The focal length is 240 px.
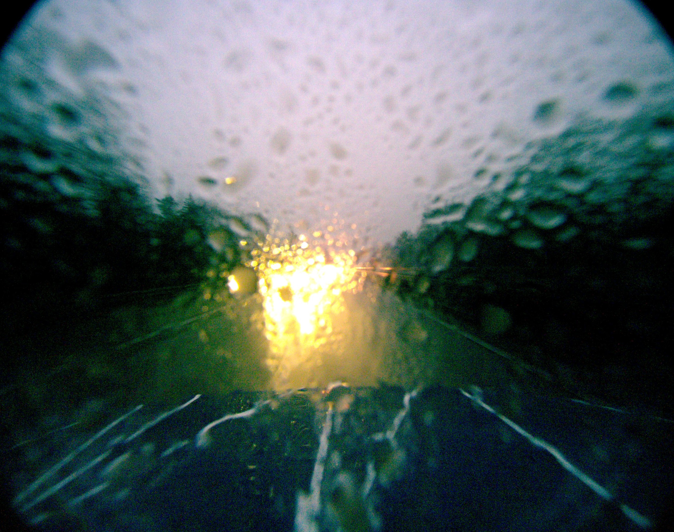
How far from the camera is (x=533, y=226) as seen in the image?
37523mm

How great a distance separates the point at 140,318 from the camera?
28.6 ft

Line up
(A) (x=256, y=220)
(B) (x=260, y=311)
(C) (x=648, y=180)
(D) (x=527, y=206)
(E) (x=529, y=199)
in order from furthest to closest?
(A) (x=256, y=220), (D) (x=527, y=206), (E) (x=529, y=199), (C) (x=648, y=180), (B) (x=260, y=311)

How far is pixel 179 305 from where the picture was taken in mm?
11899

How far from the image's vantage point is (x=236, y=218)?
4487cm

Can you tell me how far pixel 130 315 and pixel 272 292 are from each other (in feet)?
27.4

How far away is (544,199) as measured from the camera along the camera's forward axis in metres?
32.4

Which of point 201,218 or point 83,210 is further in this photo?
point 201,218

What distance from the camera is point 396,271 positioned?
19078 mm

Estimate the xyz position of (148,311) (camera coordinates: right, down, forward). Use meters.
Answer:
(-8.38, 1.88, 10.45)

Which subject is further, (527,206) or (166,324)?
(527,206)

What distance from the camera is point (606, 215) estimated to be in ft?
88.4

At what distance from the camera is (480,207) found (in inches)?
2239

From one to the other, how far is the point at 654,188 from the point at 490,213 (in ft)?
77.5

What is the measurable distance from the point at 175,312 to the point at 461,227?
2190 inches

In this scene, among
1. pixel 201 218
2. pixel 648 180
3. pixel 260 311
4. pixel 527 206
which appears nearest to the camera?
pixel 260 311

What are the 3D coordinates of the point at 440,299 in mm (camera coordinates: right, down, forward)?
(4093, 1225, 9442)

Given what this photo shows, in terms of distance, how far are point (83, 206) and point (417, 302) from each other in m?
32.3

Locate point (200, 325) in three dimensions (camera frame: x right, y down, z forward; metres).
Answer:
(-4.40, 1.80, 7.52)

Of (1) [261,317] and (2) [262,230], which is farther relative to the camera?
(2) [262,230]

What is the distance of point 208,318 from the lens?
8504mm

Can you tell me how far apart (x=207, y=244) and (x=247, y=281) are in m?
16.2

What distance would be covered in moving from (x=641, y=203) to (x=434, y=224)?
44339 millimetres
